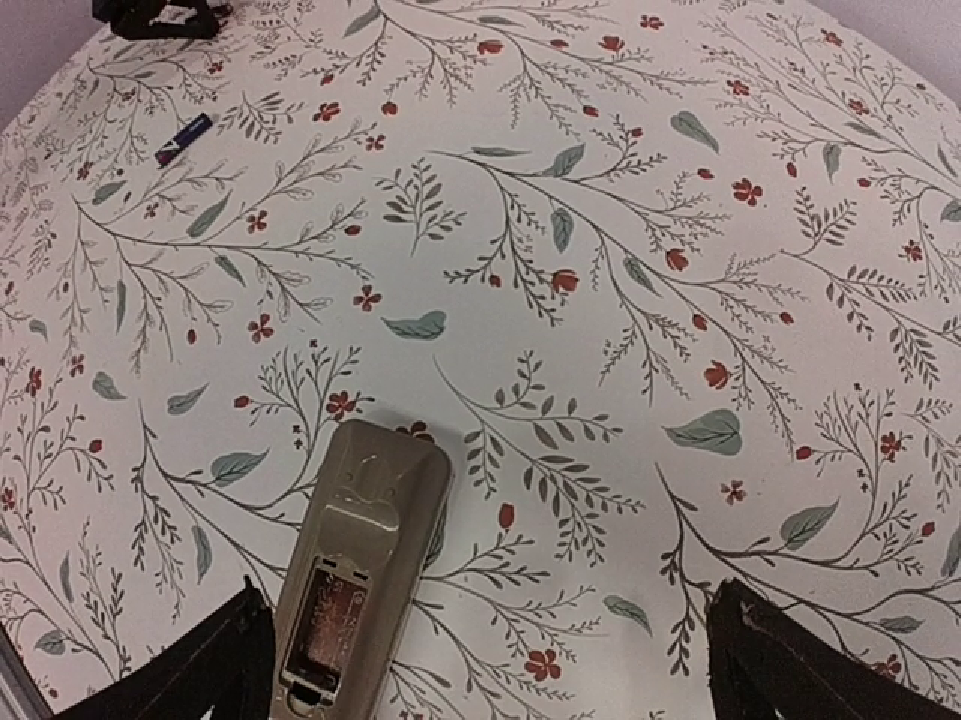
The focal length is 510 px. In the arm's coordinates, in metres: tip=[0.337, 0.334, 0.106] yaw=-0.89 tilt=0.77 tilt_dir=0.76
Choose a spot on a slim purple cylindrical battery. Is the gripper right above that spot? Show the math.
Slim purple cylindrical battery: at (201, 123)
Spot straight below the gripper: (510, 572)
Gap right in the picture: about -0.183 m
Gap up in the picture: about 0.250 m
Picture right, in the arm's axes = (cos(yaw), sin(yaw)) = (cos(-0.89), sin(-0.89)) = (0.629, -0.777)
Picture up, in the arm's axes = (-sin(yaw), cos(yaw)) = (0.777, 0.629)
Move = gap right * picture right + gap up * picture up = -0.183 * (0.629, -0.777) + 0.250 * (0.777, 0.629) = (0.079, 0.299) m
Target = tip + move = (0.337, 0.334) + (0.079, 0.299) = (0.416, 0.633) m
Distance to move = sqrt(0.079^2 + 0.299^2) = 0.309 m
Lined up (within 0.02 m)? 0.309 >= 0.02, so no
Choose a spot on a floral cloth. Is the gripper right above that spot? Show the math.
Floral cloth: at (619, 251)
Spot straight below the gripper: (510, 572)
Gap right in the picture: about 0.054 m
Gap up in the picture: about 0.134 m
Picture right, in the arm's axes = (cos(yaw), sin(yaw)) = (cos(-0.89), sin(-0.89)) = (0.629, -0.777)
Picture up, in the arm's axes = (-sin(yaw), cos(yaw)) = (0.777, 0.629)
Move = gap right * picture right + gap up * picture up = 0.054 * (0.629, -0.777) + 0.134 * (0.777, 0.629) = (0.138, 0.042) m
Target = tip + move = (0.337, 0.334) + (0.138, 0.042) = (0.475, 0.376) m
Distance to move = sqrt(0.138^2 + 0.042^2) = 0.144 m
Lined up (within 0.02 m)? 0.144 >= 0.02, so no
